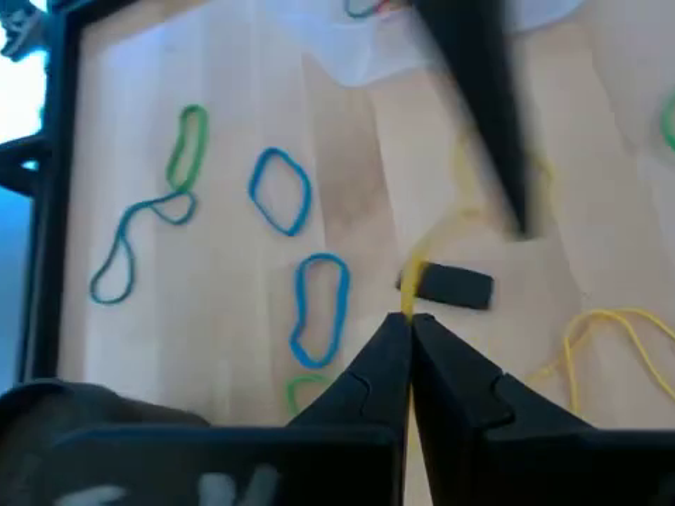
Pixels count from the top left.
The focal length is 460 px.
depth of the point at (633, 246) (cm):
22.2
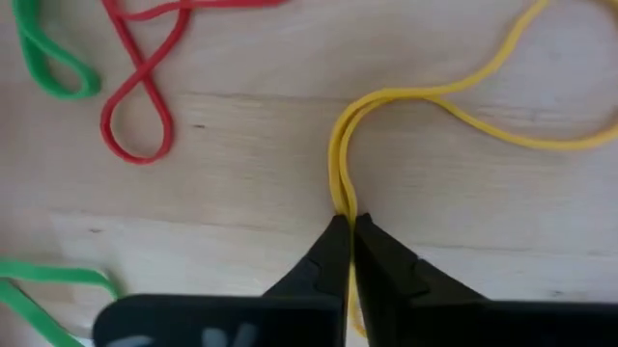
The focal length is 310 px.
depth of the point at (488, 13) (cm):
7.7
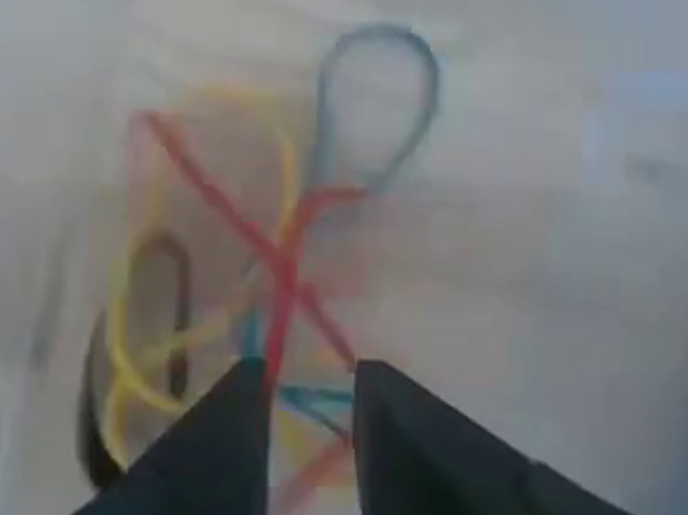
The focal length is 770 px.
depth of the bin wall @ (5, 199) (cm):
17.7
